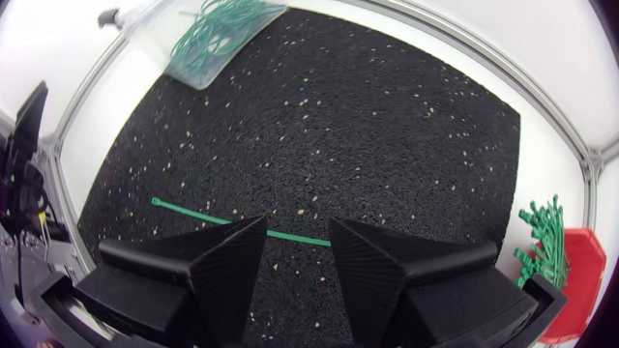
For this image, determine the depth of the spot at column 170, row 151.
Around 26.6 cm.
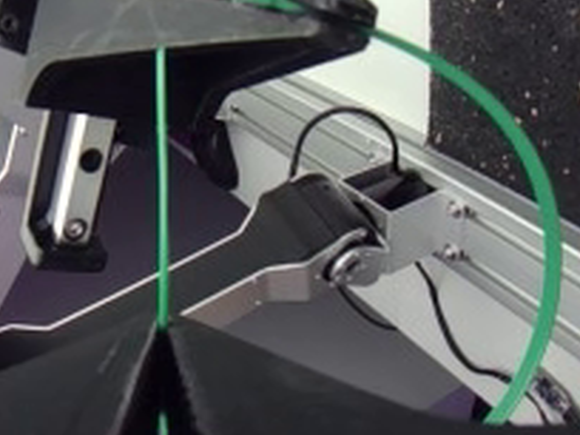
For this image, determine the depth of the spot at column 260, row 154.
Around 83.6 cm.
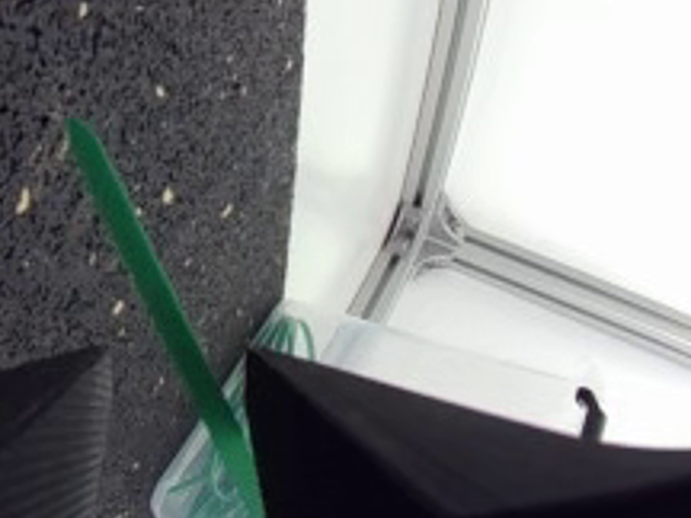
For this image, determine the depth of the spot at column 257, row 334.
Around 37.4 cm.
